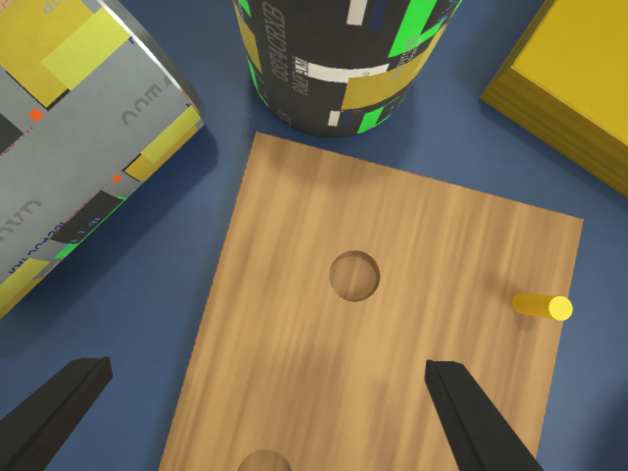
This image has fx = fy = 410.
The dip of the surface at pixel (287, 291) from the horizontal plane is 0 degrees.
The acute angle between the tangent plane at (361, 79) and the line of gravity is 0 degrees.
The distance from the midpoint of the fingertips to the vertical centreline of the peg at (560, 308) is 9.8 cm.
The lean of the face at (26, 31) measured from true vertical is 81 degrees.
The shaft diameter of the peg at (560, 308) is 0.8 cm.
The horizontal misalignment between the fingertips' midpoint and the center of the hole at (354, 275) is 3.4 cm.
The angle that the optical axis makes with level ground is 84 degrees.
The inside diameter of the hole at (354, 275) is 2.1 cm.
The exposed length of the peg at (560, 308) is 2.5 cm.
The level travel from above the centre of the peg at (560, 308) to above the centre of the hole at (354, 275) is 7.0 cm.
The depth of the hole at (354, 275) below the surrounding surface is 0.8 cm.
